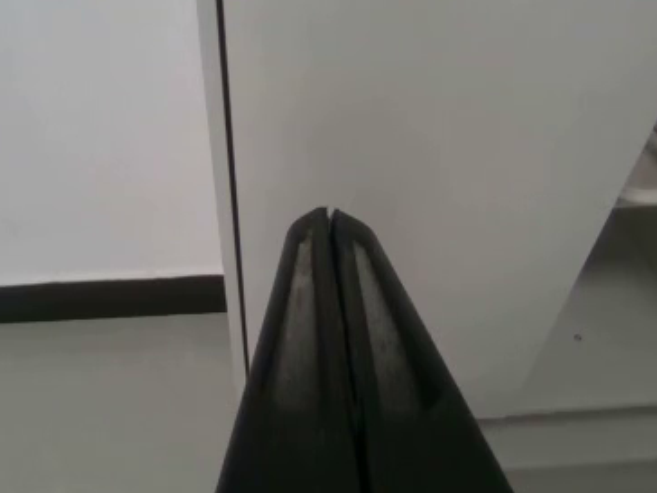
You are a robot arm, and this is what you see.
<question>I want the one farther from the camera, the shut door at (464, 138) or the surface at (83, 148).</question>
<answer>the surface at (83, 148)</answer>
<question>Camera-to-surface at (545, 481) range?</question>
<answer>65.7 cm</answer>
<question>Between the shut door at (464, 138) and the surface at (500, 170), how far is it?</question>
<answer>3.3 cm</answer>
